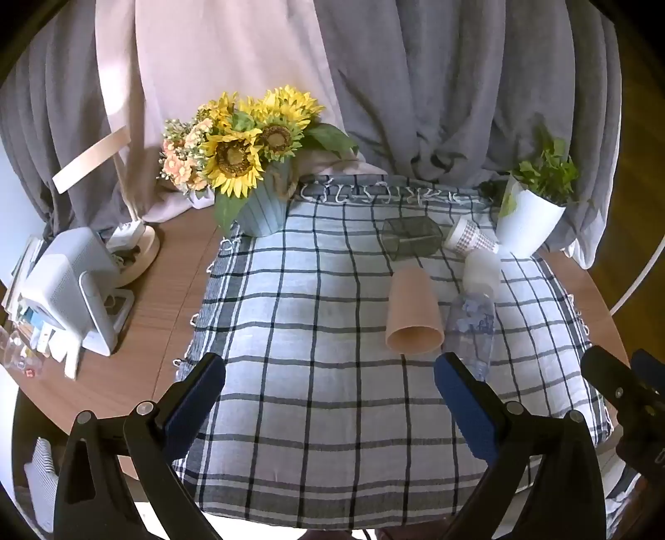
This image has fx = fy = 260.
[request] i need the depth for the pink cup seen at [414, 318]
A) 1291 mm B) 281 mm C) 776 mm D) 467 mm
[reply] B
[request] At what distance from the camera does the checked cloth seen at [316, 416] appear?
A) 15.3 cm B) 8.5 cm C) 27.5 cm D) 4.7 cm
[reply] C
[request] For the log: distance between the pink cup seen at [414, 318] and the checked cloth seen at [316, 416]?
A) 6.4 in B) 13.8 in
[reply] A
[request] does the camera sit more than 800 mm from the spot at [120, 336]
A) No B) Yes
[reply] A
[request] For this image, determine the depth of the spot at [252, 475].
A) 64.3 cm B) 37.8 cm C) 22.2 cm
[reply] C
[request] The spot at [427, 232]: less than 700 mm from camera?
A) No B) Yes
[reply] B
